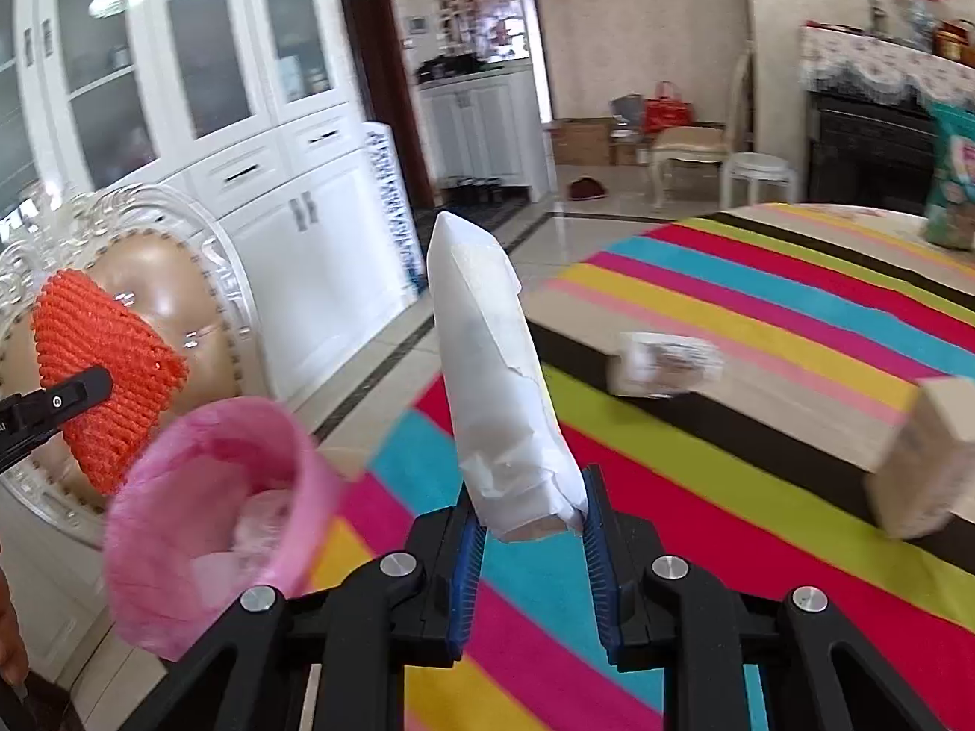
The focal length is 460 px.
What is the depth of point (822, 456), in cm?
28.7
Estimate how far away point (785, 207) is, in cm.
65.3
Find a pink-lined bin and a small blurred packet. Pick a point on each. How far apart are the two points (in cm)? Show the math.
Pink-lined bin: at (155, 531), depth: about 31.6 cm
Small blurred packet: at (667, 363), depth: about 32.3 cm
Gap across the image: about 49.6 cm
Depth gap = 32.3 - 31.6 = 0.7 cm
Total distance = sqrt(gap across the image^2 + depth gap^2) = sqrt(49.6^2 + 0.7^2) = 49.6 cm
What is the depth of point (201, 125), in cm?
101.5
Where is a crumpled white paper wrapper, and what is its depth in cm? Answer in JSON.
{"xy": [491, 381], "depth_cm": 11.0}
